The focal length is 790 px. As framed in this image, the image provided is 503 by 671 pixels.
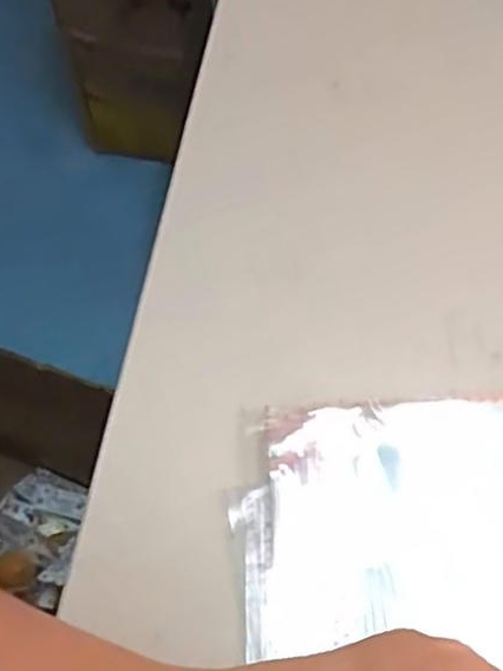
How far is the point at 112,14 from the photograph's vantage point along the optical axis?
3.767 ft

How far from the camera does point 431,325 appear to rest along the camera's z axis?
30.5 centimetres

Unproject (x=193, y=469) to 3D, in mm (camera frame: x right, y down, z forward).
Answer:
(-20, 48, 278)

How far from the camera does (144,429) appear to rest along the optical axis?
0.29m

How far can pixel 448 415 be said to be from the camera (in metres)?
0.28

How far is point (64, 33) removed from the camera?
119.1 cm

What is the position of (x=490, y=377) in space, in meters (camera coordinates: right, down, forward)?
(0.090, 0.016, 0.290)

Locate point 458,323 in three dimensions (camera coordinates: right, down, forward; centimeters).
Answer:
(8.2, -0.4, 30.5)

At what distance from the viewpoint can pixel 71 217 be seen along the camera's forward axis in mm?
1610

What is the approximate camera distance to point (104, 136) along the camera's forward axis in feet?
4.47

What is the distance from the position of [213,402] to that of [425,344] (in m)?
0.08

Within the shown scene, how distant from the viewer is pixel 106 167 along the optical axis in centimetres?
155.5

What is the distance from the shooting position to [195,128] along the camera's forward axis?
1.205 feet
